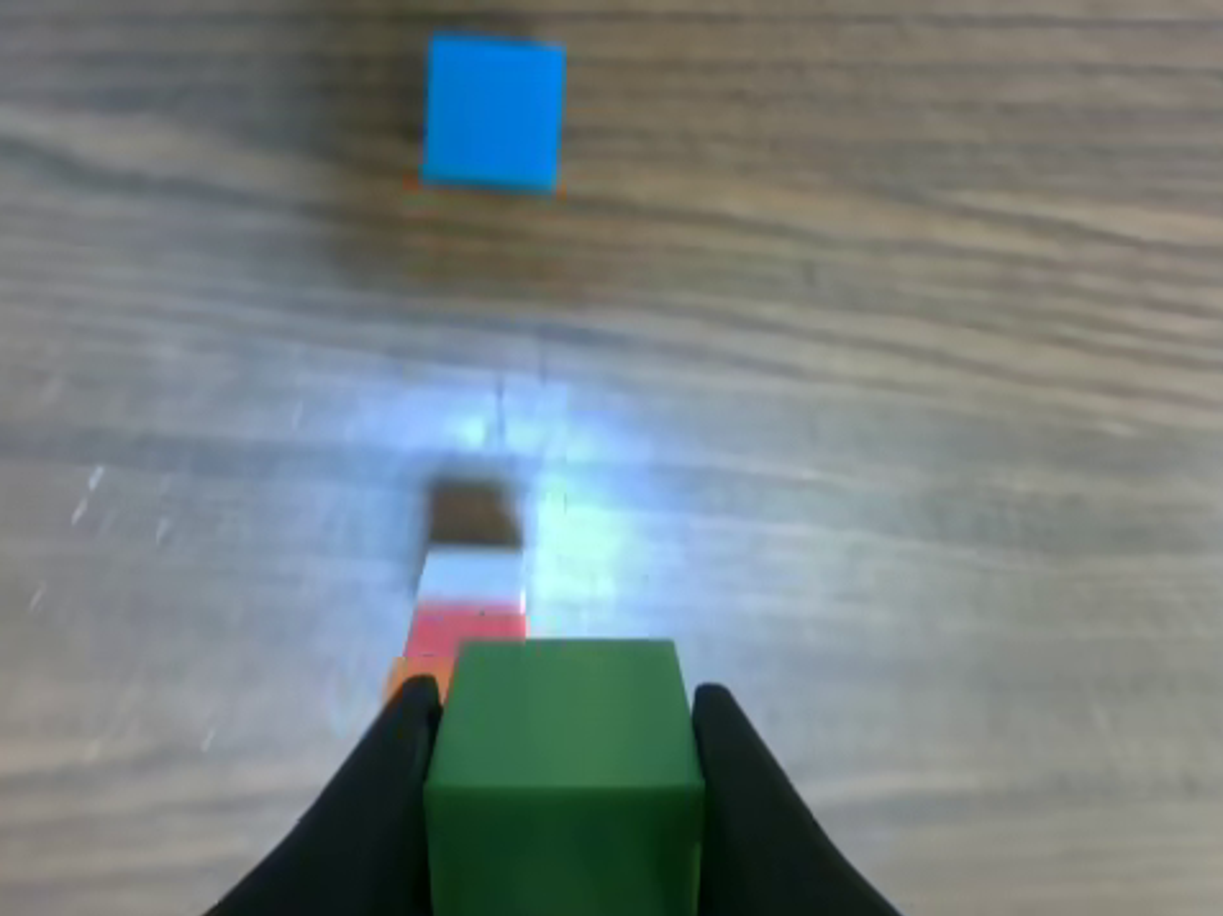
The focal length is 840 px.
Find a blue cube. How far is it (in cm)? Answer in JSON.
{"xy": [496, 75], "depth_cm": 16.3}
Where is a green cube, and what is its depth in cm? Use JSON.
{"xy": [562, 786], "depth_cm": 7.8}
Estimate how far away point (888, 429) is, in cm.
21.6
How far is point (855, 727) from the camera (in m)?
0.244
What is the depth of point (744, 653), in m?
0.234
